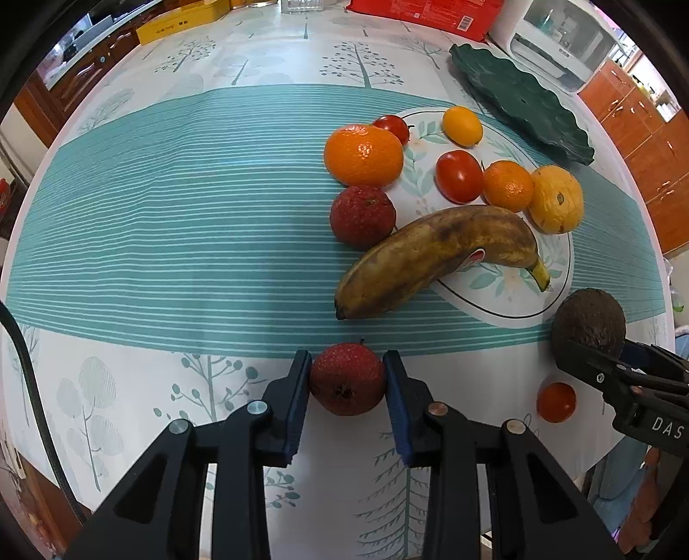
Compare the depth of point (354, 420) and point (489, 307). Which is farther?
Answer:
point (489, 307)
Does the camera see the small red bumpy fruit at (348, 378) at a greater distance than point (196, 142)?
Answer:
no
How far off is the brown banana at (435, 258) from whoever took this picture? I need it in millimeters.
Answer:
117 mm
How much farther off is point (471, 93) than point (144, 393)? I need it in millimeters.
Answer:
103 mm
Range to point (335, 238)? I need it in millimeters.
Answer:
147 mm
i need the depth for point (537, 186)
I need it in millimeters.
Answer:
141 mm
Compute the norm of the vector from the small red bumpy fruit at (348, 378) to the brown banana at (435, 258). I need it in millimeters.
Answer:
67 mm
